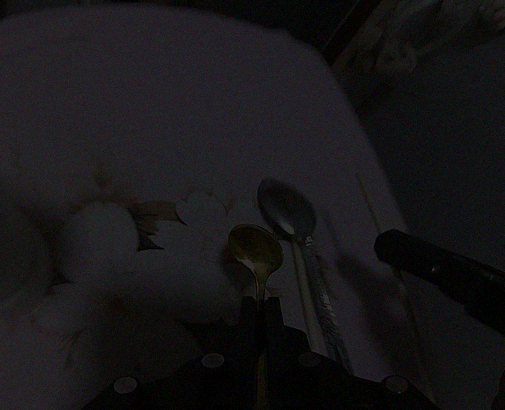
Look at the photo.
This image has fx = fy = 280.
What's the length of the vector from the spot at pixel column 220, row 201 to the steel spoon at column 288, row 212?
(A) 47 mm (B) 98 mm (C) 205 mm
(A)

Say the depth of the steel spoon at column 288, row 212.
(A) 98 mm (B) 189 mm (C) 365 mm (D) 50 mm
(B)

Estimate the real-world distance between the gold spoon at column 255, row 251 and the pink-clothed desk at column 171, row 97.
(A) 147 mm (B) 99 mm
(A)

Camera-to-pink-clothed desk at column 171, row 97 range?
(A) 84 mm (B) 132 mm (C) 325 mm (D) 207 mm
(D)

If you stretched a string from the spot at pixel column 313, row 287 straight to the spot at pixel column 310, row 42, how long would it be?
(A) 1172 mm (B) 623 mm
(A)

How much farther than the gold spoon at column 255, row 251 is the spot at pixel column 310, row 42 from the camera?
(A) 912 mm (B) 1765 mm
(A)

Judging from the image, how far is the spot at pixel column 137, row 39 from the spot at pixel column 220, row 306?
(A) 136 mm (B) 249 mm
(B)

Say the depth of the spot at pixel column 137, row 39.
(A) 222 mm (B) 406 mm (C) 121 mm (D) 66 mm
(A)

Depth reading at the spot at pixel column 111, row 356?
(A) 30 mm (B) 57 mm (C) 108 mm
(C)

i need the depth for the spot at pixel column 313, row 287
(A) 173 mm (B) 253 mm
(A)

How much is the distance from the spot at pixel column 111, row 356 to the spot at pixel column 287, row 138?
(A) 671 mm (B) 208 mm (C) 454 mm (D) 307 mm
(B)

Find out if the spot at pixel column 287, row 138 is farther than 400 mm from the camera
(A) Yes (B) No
(B)

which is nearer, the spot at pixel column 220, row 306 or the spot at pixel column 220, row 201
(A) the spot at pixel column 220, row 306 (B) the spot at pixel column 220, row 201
(A)

